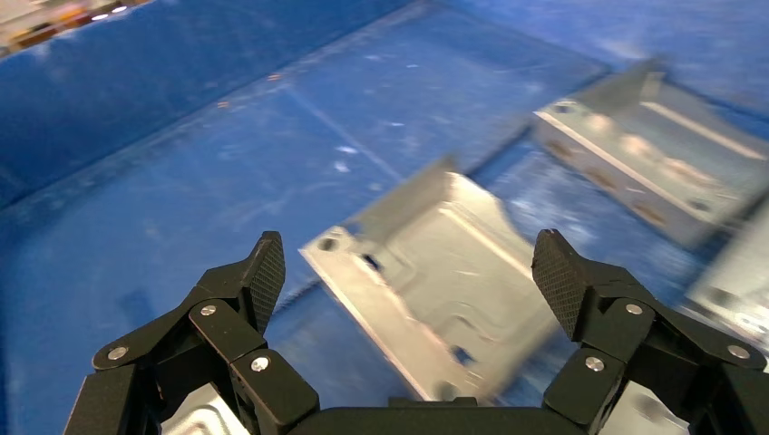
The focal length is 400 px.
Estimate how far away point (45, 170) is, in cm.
29.4
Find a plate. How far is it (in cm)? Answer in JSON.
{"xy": [443, 290], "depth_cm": 20.6}
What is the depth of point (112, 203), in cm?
28.1
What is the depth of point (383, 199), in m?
0.229
